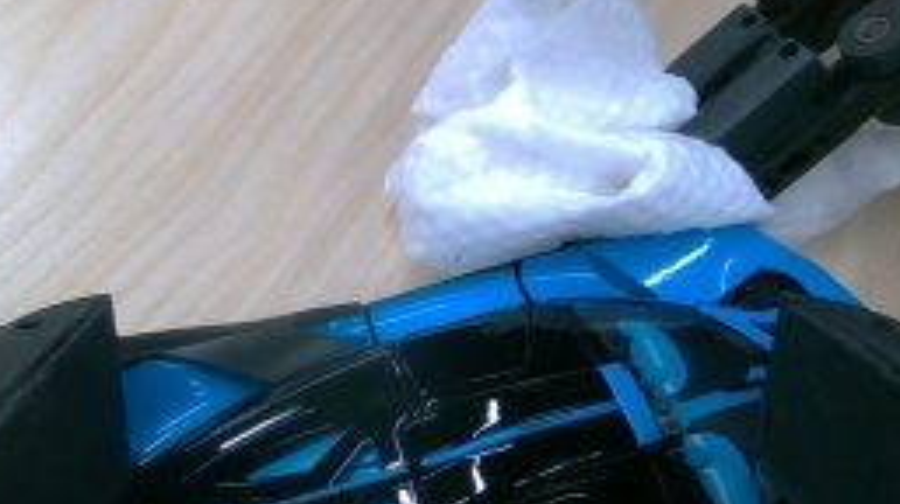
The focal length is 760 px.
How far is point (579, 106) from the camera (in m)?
0.12
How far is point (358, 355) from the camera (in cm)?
10.3
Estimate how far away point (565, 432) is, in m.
0.09
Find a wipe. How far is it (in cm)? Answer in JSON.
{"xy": [544, 162], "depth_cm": 11.6}
